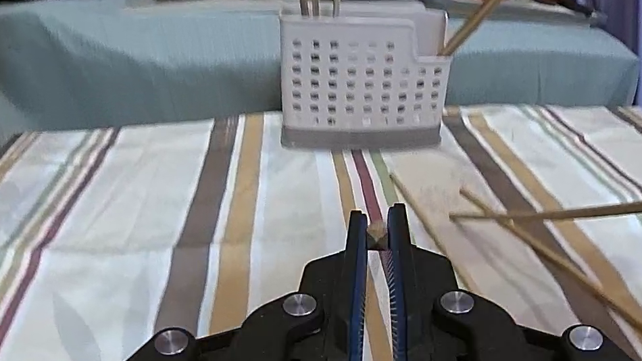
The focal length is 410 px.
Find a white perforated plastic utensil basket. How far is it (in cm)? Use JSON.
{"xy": [364, 78], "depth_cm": 43.5}
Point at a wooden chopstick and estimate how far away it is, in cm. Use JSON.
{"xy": [540, 249], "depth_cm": 31.9}
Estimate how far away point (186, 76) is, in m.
0.55
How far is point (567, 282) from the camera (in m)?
0.29
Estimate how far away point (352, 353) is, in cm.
7.0
